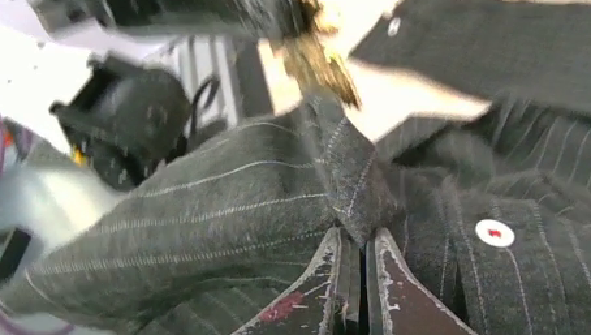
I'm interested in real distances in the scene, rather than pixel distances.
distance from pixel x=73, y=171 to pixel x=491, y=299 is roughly 62 cm
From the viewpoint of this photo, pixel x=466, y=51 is 47 cm away.
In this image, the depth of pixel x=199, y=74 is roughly 68 cm.
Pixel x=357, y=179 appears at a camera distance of 14 cm.
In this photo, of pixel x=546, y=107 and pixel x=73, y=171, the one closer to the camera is pixel x=546, y=107.
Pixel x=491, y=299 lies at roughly 15 cm from the camera.
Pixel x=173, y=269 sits 16 cm from the camera.
